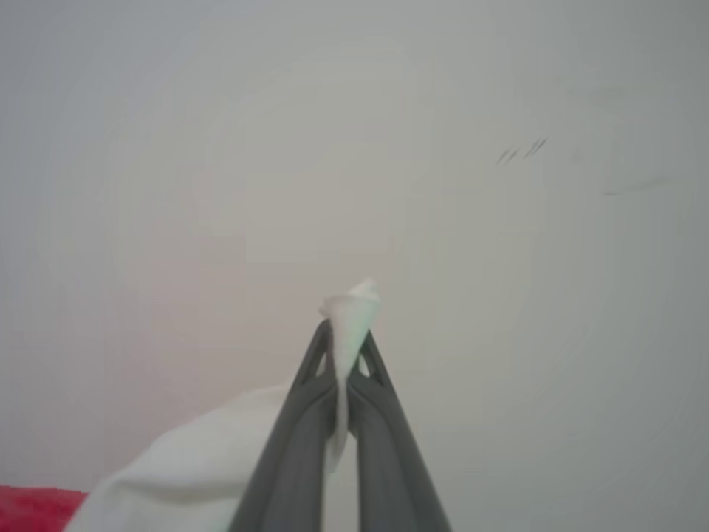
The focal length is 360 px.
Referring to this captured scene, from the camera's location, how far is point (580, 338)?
12.18 inches

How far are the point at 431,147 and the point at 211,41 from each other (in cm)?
21.5

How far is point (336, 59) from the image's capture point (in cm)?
31.2

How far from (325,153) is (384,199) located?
6.5cm

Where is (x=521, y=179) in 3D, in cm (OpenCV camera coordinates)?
(13.7, -7.1, 30.6)

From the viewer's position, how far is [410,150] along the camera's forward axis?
1.024 ft

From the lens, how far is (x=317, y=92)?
0.314 metres

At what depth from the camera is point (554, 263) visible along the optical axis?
0.307m

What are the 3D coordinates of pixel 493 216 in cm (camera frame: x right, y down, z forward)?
(11.6, -4.1, 31.0)

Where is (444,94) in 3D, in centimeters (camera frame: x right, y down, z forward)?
(7.5, -14.4, 31.0)

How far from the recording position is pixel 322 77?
0.313 meters

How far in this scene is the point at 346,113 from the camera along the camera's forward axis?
1.028ft

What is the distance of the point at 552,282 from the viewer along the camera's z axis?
12.11 inches

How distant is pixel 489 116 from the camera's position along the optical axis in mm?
305

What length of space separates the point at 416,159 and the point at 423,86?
62mm
